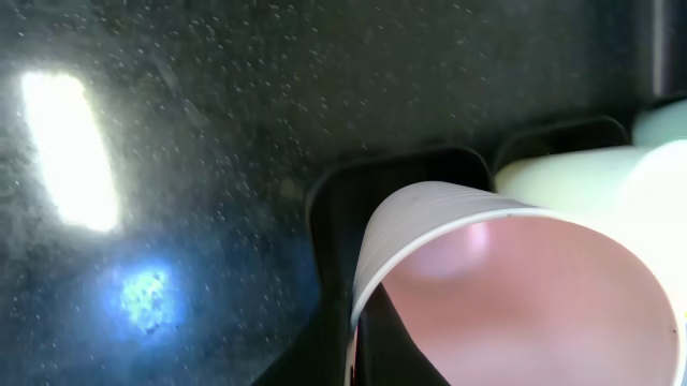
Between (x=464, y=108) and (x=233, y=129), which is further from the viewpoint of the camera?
(x=464, y=108)

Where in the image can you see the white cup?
(581, 171)

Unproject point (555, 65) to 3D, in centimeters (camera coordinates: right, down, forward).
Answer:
(14.3, -8.4, 22.5)

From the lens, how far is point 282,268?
0.588ft

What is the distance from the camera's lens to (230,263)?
0.170 meters

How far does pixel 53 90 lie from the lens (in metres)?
0.142

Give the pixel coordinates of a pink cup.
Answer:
(515, 290)

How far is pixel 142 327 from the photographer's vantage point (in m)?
0.160

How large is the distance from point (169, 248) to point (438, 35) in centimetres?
18.2

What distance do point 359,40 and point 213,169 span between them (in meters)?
0.100

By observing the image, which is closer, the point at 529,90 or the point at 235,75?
the point at 235,75

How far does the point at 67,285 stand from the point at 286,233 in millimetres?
97

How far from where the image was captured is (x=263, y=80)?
6.64 inches

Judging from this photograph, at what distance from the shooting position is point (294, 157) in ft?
0.578

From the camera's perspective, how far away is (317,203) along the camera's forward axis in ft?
0.596

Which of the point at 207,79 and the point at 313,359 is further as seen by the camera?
the point at 207,79

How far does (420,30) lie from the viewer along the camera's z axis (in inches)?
7.60

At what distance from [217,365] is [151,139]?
0.113 metres

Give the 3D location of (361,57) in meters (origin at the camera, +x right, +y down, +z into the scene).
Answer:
(0.013, -0.072, 0.183)
